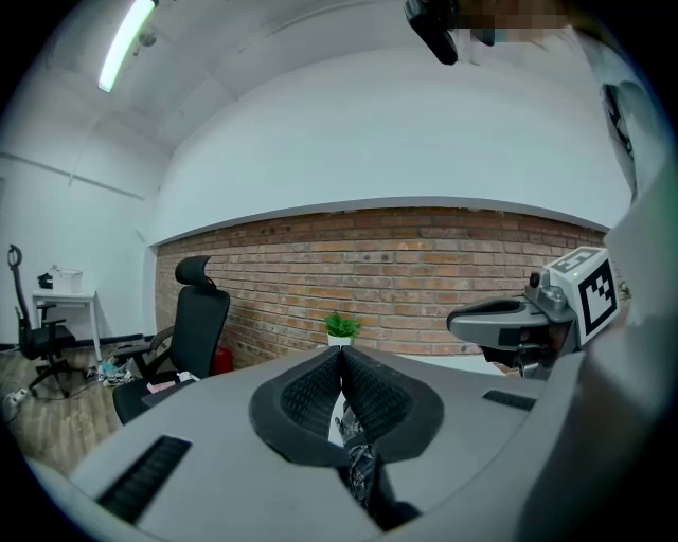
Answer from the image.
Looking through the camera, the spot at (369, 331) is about 73.4 centimeters away.
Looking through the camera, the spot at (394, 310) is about 70.8 centimeters away.
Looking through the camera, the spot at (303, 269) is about 85.6 centimeters away.
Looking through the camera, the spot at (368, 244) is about 76.8 centimeters away.
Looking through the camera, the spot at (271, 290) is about 90.9 centimeters away.
